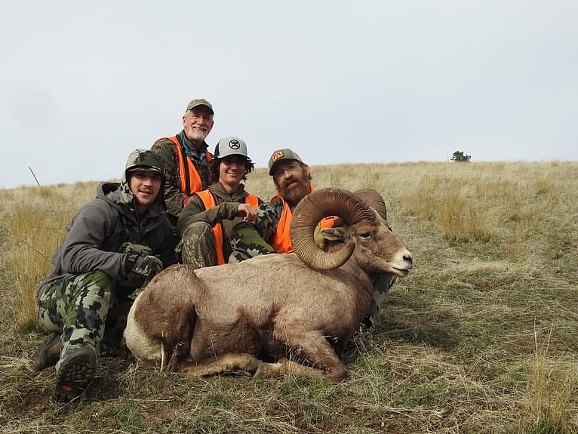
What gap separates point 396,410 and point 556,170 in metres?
16.2

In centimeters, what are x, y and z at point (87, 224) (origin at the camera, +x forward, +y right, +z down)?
(493, -192, 7)

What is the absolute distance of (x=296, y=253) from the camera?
4918 mm

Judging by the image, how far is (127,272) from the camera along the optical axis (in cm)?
476

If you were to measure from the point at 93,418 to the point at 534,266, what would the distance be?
22.3ft

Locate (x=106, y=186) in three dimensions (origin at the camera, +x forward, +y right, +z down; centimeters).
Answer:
(544, -190, -32)

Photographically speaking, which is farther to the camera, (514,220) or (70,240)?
(514,220)

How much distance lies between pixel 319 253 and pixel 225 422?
5.87 ft

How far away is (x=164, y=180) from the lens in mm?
5911

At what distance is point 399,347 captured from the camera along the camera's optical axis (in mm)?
5037

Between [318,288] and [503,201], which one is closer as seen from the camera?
[318,288]

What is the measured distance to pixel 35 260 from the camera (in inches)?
287

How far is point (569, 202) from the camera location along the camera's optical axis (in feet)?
41.0

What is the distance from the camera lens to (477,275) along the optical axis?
316 inches

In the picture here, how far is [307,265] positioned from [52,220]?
867 centimetres

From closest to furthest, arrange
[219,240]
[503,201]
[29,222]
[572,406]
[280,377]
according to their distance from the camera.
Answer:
[572,406], [280,377], [219,240], [29,222], [503,201]

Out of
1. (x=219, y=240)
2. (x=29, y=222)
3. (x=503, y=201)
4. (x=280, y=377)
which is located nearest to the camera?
(x=280, y=377)

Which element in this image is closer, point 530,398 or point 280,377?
point 530,398

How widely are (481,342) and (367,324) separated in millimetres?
1142

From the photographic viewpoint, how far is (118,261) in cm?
469

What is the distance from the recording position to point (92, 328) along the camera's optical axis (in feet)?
14.1

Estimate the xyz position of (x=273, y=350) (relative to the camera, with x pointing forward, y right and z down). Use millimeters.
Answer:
(4677, -140, 1199)

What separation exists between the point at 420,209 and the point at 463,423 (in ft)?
29.3
